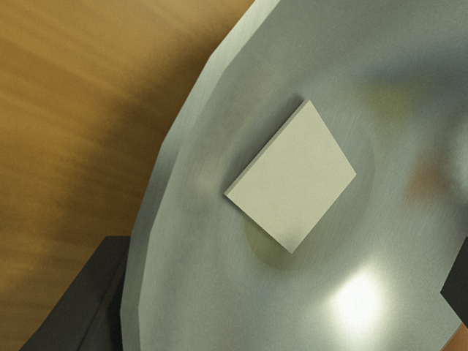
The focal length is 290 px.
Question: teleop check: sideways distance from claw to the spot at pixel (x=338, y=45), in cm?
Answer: 1.6 centimeters right.

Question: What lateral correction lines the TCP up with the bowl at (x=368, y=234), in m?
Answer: 0.053 meters right.

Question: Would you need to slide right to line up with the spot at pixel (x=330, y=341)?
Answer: Yes.

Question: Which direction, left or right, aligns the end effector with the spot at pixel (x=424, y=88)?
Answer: Right.

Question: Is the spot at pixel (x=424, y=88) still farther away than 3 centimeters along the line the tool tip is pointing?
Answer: Yes.

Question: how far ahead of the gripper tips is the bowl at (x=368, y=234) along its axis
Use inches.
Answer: 2.4 inches.

